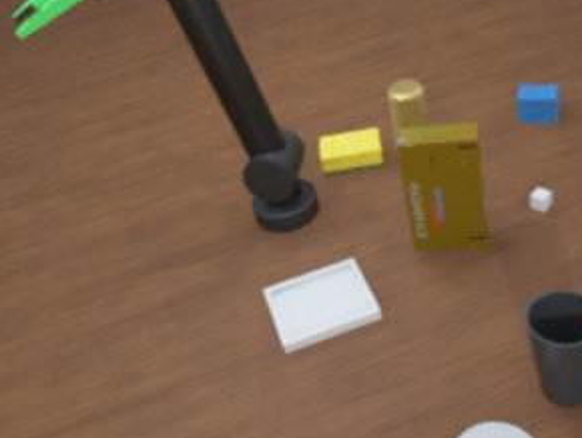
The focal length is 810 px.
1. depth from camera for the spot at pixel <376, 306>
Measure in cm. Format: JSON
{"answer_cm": 100.7}
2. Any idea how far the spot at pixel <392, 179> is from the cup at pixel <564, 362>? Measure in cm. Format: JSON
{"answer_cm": 49.5}
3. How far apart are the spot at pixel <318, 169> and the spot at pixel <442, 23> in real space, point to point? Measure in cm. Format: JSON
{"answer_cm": 51.9}
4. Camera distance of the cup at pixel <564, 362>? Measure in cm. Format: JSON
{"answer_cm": 79.3}
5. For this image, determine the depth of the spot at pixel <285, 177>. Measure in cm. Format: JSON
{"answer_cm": 112.5}
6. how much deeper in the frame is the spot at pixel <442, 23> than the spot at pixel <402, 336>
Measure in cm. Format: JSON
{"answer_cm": 63.2}
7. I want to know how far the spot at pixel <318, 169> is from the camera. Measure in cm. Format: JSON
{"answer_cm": 129.4}
